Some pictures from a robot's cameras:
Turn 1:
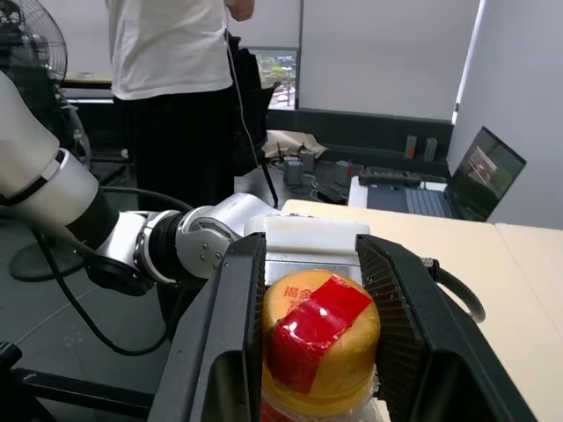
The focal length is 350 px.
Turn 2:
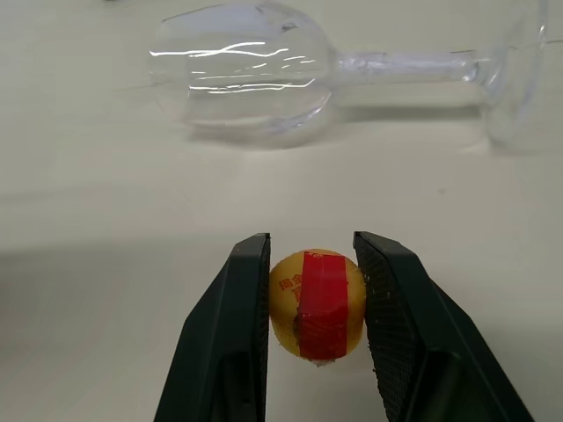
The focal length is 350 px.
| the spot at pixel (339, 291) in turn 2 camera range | 7.8 cm |
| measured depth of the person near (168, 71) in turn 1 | 93.1 cm |
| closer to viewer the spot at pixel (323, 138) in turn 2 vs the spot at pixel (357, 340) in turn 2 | the spot at pixel (357, 340) in turn 2 |
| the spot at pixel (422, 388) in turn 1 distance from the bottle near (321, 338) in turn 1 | 2.1 cm |
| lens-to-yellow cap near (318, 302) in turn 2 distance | 7.6 cm |
